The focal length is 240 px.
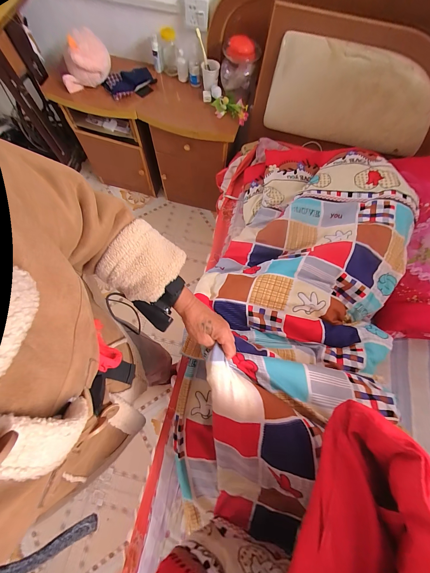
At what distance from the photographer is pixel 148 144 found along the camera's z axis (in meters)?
1.06

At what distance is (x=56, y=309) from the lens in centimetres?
20.6

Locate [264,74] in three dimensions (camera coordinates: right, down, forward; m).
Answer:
(0.201, -0.856, 0.964)

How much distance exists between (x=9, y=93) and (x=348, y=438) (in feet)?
5.22

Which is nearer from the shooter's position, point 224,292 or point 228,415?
point 228,415

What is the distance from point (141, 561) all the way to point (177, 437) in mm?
338

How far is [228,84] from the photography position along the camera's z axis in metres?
0.92

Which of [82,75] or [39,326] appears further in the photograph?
[82,75]

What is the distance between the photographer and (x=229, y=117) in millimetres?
928

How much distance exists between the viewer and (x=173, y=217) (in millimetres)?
1397

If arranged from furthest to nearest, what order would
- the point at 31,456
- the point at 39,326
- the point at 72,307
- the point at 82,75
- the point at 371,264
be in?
the point at 82,75
the point at 371,264
the point at 72,307
the point at 39,326
the point at 31,456

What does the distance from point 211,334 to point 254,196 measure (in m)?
0.66

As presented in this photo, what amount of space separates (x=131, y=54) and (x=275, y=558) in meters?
1.48

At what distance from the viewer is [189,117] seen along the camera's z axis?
1005 mm

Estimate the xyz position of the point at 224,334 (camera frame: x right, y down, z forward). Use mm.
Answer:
(15, 77, 382)

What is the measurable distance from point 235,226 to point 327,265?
414 millimetres

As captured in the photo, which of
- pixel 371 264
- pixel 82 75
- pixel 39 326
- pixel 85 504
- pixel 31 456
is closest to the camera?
pixel 31 456

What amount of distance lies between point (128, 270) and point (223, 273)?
1.305 ft

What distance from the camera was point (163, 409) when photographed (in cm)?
110.2

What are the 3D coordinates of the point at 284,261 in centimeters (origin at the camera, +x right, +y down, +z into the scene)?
(20.1, -7.3, 68.8)

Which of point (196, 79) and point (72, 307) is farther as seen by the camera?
point (196, 79)

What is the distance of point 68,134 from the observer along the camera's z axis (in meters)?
1.20

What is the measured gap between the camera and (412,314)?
2.269 ft
